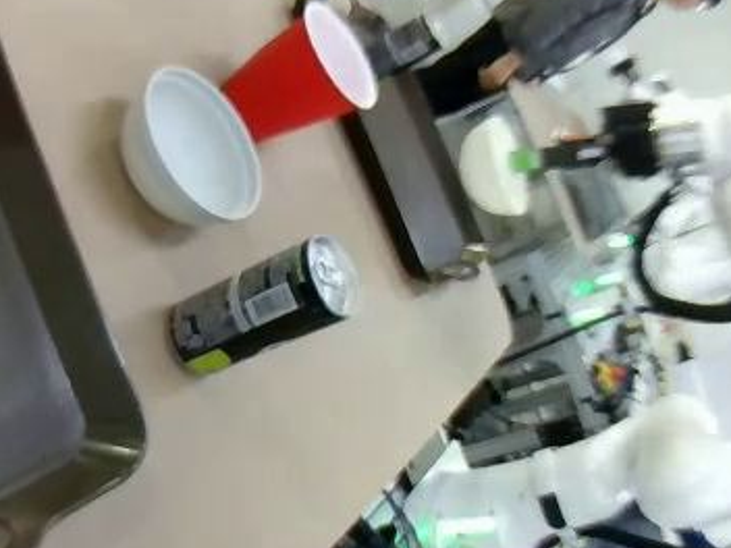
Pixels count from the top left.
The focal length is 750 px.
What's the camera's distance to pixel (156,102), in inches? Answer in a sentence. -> From the viewpoint of this photo, pixel (156,102) is 19.9 in away.
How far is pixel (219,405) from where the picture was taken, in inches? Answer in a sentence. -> The depth of pixel (219,405) is 19.5 in.
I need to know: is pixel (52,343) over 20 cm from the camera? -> yes
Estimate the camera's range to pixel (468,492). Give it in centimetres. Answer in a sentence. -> Pixel (468,492) appears at a camera distance of 97.9 cm.
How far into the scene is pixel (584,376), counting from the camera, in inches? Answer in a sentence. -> The camera sees pixel (584,376) at a depth of 87.4 in.
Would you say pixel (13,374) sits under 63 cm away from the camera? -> yes
